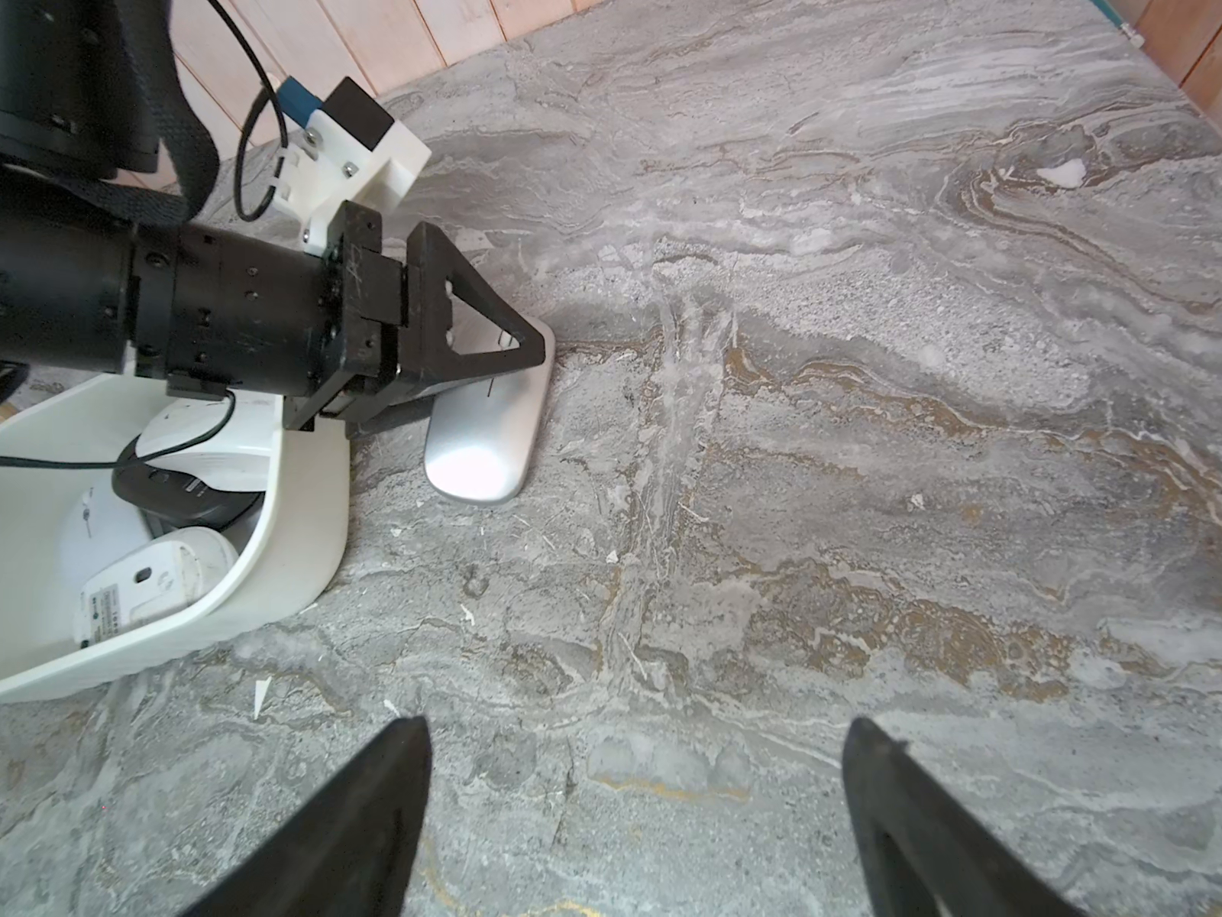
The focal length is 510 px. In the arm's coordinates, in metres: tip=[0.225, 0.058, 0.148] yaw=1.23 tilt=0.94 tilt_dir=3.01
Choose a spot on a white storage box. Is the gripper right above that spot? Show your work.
White storage box: at (303, 508)
Going straight down, the gripper lands at: (728, 727)
Error right in the picture: about -0.212 m
Error up in the picture: about 0.095 m
Picture right, in the arm's axes = (cos(yaw), sin(yaw)) = (cos(1.23), sin(1.23)) = (0.334, 0.942)
Picture up, in the arm's axes = (-sin(yaw), cos(yaw)) = (-0.942, 0.334)
Move = error right * picture right + error up * picture up = -0.212 * (0.334, 0.942) + 0.095 * (-0.942, 0.334) = (-0.160, -0.168) m
Goal = tip + move = (0.225, 0.058) + (-0.160, -0.168) = (0.065, -0.110) m
Length of the move = sqrt((-0.160)^2 + (-0.168)^2) = 0.232 m
Lined up (within 0.02 m)? 0.232 >= 0.02, so no
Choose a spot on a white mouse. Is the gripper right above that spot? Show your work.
White mouse: at (152, 580)
Going straight down, the gripper lands at: (728, 727)
Error right in the picture: about -0.305 m
Error up in the picture: about 0.064 m
Picture right, in the arm's axes = (cos(yaw), sin(yaw)) = (cos(1.23), sin(1.23)) = (0.334, 0.942)
Picture up, in the arm's axes = (-sin(yaw), cos(yaw)) = (-0.942, 0.334)
Move = error right * picture right + error up * picture up = -0.305 * (0.334, 0.942) + 0.064 * (-0.942, 0.334) = (-0.162, -0.266) m
Goal = tip + move = (0.225, 0.058) + (-0.162, -0.266) = (0.063, -0.208) m
Length of the move = sqrt((-0.162)^2 + (-0.266)^2) = 0.311 m
Lined up (within 0.02 m)? 0.311 >= 0.02, so no
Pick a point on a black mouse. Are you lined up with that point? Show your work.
Black mouse: at (176, 492)
Going straight down, the gripper lands at: (728, 727)
Error right in the picture: about -0.318 m
Error up in the picture: about 0.114 m
Picture right, in the arm's axes = (cos(yaw), sin(yaw)) = (cos(1.23), sin(1.23)) = (0.334, 0.942)
Picture up, in the arm's axes = (-sin(yaw), cos(yaw)) = (-0.942, 0.334)
Move = error right * picture right + error up * picture up = -0.318 * (0.334, 0.942) + 0.114 * (-0.942, 0.334) = (-0.214, -0.261) m
Goal = tip + move = (0.225, 0.058) + (-0.214, -0.261) = (0.011, -0.203) m
Length of the move = sqrt((-0.214)^2 + (-0.261)^2) = 0.338 m
Lined up (within 0.02 m)? 0.338 >= 0.02, so no
